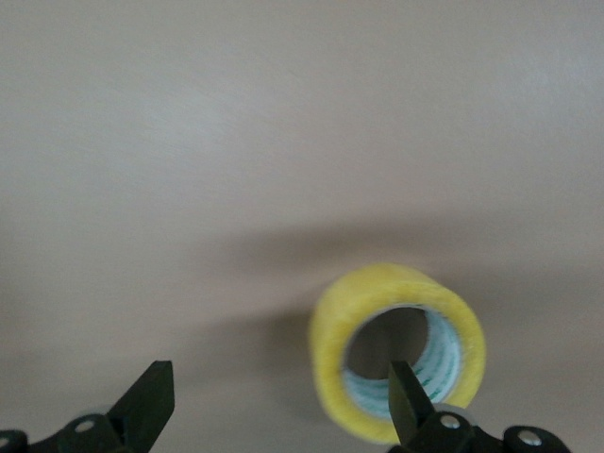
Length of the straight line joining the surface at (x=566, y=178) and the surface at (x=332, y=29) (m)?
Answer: Going straight from the surface at (x=566, y=178) to the surface at (x=332, y=29) covers 0.20 meters.
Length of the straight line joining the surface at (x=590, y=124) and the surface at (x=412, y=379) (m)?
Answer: Going straight from the surface at (x=590, y=124) to the surface at (x=412, y=379) covers 0.25 meters.
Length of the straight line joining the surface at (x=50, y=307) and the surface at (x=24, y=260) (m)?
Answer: Going straight from the surface at (x=50, y=307) to the surface at (x=24, y=260) covers 0.04 meters.
